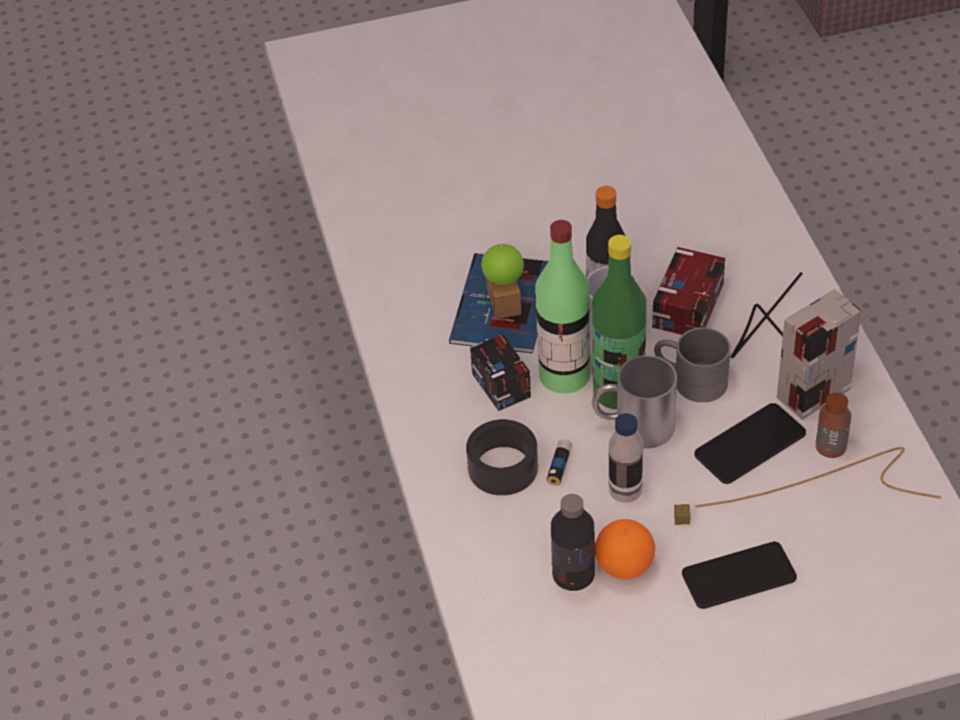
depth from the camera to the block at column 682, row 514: 2.6 metres
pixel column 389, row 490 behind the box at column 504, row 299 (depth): 0.6 metres
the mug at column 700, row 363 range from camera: 2.8 metres
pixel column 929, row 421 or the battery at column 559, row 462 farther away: Pixel column 929, row 421
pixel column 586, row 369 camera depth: 2.7 metres
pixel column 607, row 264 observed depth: 2.8 metres
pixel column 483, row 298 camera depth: 2.9 metres
